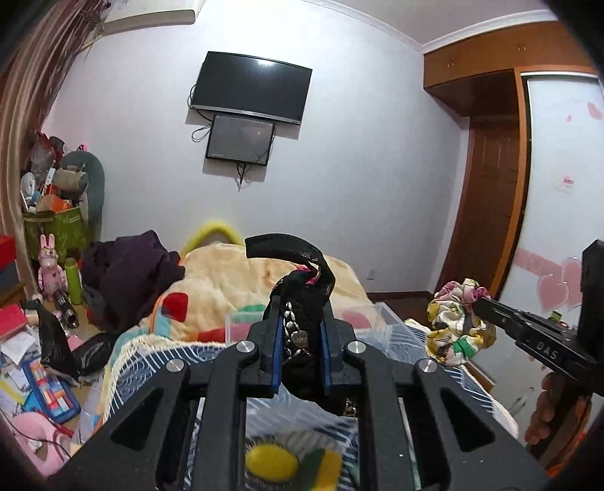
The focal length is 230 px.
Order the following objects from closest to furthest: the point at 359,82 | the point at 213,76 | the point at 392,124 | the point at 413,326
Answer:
the point at 413,326
the point at 213,76
the point at 359,82
the point at 392,124

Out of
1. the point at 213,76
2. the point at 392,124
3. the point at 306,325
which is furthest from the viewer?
the point at 392,124

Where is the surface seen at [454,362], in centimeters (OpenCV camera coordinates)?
(13.5, 10.5, 15.5)

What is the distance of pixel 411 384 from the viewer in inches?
2.43

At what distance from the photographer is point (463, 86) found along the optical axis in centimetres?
126.0

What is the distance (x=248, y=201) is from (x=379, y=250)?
45.74 inches

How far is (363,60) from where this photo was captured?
1.391 m

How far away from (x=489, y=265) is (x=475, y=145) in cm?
123.3

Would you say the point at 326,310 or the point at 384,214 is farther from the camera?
the point at 384,214

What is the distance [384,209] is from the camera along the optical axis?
1.827 metres

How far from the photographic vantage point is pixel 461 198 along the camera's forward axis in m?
1.971

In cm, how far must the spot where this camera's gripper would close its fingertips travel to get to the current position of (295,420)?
19.5

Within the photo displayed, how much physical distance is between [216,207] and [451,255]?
2.223m

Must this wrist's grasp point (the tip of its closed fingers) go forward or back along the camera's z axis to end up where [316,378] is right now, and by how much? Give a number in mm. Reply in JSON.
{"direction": "back", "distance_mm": 40}

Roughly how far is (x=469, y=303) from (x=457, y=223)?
2.362 meters

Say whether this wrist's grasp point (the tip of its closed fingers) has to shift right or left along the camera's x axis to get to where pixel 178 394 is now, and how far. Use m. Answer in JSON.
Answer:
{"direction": "left", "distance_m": 0.037}

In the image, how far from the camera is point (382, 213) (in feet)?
6.022

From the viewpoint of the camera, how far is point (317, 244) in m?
1.753

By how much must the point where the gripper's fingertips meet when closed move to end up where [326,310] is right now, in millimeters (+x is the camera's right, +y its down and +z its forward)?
(11, -4, -25)

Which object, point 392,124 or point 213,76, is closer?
point 213,76

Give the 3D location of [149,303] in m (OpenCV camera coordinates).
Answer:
(-0.440, 0.168, 0.547)

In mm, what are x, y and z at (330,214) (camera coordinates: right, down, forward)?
(207, -224, 1706)

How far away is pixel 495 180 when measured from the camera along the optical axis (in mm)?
1533

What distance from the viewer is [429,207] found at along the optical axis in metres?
1.974

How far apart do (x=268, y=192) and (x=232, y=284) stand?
948 millimetres

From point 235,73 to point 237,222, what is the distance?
1.026m

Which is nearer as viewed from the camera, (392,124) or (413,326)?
(413,326)
